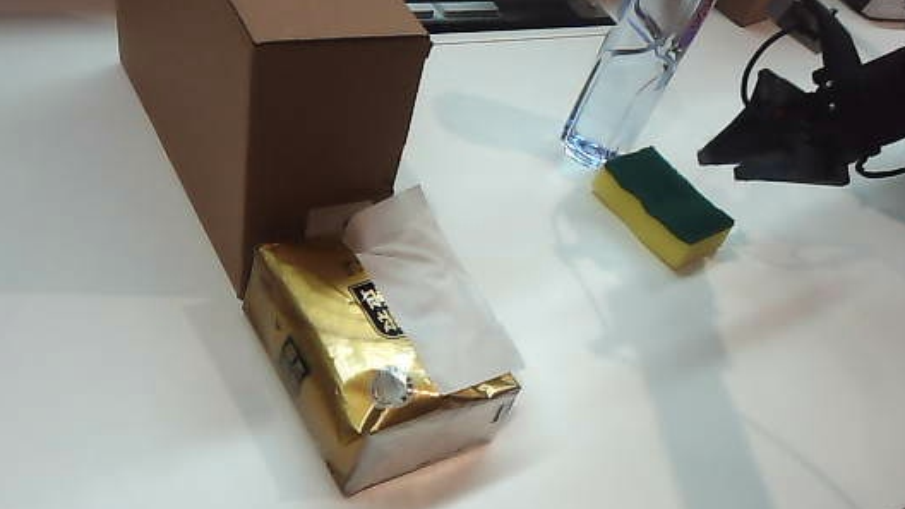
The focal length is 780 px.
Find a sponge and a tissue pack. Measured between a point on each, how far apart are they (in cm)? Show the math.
Sponge: at (674, 220), depth ~ 62.0 cm
Tissue pack: at (376, 413), depth ~ 38.2 cm
Offset across the image ~ 24.2 cm
Depth offset = 62.0 - 38.2 = 23.8 cm
Distance = sqrt(offset across the image**2 + depth offset**2) = sqrt(24.2**2 + 23.8**2) = 33.9 cm
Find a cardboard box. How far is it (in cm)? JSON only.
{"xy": [273, 53], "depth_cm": 34.9}
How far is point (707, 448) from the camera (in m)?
0.52
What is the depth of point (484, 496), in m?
0.44
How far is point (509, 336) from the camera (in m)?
0.52
